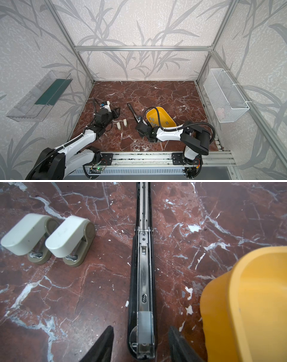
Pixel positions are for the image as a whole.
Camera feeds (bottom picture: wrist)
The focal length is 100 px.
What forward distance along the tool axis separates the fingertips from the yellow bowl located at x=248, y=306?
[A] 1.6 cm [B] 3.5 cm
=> [B]
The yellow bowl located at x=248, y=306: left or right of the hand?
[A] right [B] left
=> [A]
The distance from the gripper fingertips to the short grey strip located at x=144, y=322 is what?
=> 1.0 cm.
